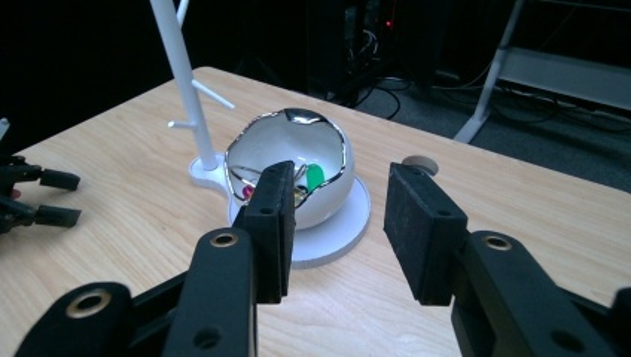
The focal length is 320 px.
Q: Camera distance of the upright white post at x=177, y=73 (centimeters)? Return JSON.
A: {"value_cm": 35.1}
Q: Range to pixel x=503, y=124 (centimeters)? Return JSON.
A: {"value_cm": 160.7}
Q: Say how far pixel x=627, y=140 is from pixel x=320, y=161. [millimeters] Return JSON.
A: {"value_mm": 1807}
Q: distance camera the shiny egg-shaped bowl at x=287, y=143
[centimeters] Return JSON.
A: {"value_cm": 39.0}
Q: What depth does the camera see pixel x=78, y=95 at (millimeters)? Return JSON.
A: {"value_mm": 1024}
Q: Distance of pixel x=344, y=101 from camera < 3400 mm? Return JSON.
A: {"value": true}
